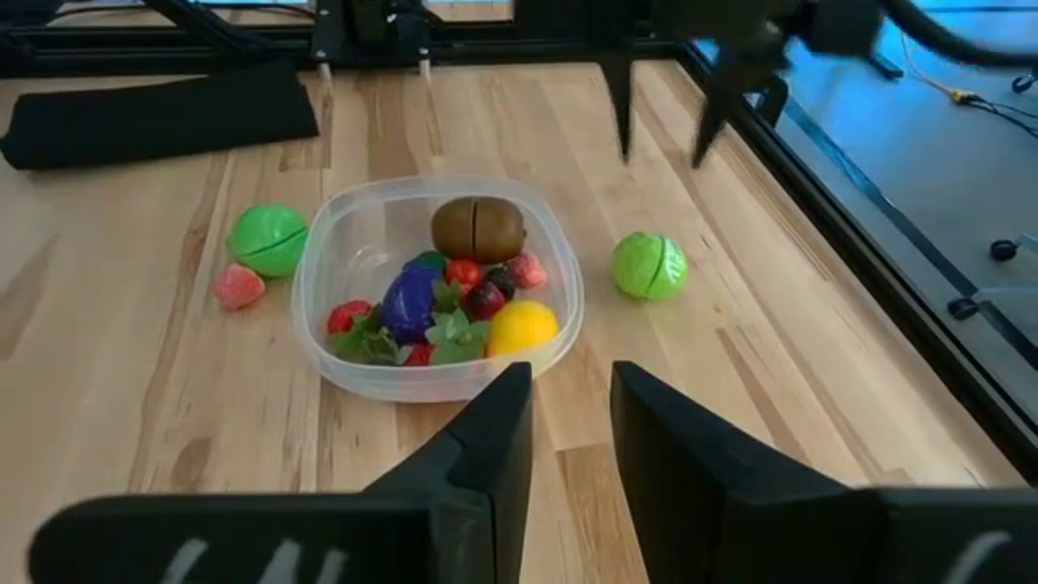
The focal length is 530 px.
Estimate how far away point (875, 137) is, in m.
2.520
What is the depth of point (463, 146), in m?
0.498
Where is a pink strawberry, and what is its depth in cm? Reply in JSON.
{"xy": [237, 287], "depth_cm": 34.1}
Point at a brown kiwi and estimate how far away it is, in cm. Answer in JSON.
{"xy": [479, 224], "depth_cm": 35.8}
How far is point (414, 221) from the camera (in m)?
0.394
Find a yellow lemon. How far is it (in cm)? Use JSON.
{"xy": [519, 330], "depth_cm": 30.2}
